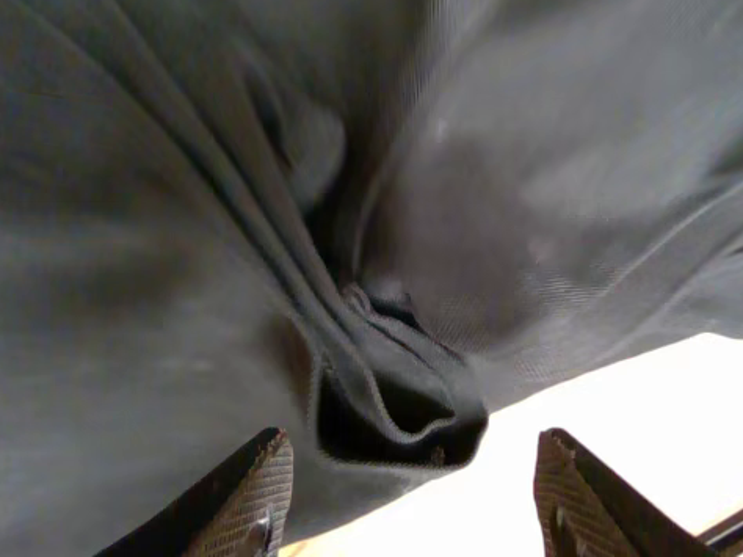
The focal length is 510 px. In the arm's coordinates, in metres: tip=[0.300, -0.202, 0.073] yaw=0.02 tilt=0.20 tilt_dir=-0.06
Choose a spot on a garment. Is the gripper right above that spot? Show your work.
Garment: pixel (317, 214)
Spot straight below the gripper: (375, 315)
Gap right in the picture ≈ -0.013 m
Gap up in the picture ≈ 0.023 m
Picture right, in the arm's axes = (cos(yaw), sin(yaw)) = (cos(0.02), sin(0.02)) = (1.000, 0.020)
Picture up, in the arm's axes = (-sin(yaw), cos(yaw)) = (-0.020, 1.000)
Move = gap right × picture right + gap up × picture up = -0.013 × (1.000, 0.020) + 0.023 × (-0.020, 1.000) = (-0.013, 0.023) m
Goal = tip + move = (0.300, -0.202) + (-0.013, 0.023) = (0.287, -0.179) m
Distance to move = √((-0.013)² + 0.023²) = 0.026 m
Lined up (within 0.02 m)? 0.026 ≥ 0.02, so no
